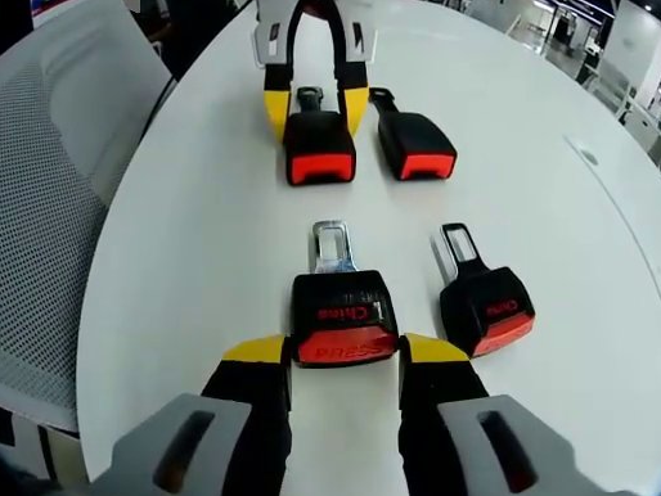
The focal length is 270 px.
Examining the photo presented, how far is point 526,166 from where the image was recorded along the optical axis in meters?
0.23

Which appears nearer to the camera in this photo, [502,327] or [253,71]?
[502,327]

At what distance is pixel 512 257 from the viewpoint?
0.567ft

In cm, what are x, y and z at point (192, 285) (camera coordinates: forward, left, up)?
(15.3, 8.5, -2.5)

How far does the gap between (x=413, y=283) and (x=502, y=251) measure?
3.15 inches

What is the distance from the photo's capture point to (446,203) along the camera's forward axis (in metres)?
0.20

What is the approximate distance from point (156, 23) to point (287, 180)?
6.759 ft

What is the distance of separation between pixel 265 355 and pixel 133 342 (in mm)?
107

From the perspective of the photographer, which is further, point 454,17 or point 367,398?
point 454,17

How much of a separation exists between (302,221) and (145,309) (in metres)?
0.12

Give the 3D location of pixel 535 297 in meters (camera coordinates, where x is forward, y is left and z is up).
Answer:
(0.155, -0.147, -0.040)

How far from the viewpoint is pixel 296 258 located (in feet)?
0.55

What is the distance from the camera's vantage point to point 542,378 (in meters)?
0.12

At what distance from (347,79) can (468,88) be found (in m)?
0.28

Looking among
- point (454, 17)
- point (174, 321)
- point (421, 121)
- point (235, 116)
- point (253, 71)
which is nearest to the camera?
point (174, 321)

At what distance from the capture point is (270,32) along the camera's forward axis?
152 mm

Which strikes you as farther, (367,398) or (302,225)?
(302,225)

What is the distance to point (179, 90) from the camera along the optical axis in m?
0.29

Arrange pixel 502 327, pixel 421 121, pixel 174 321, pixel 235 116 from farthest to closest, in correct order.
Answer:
pixel 235 116, pixel 421 121, pixel 174 321, pixel 502 327

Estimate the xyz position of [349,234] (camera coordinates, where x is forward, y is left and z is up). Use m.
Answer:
(0.179, -0.012, 0.009)

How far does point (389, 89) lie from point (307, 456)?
37.0 cm

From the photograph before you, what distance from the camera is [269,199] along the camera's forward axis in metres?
0.19

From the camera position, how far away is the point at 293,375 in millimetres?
130
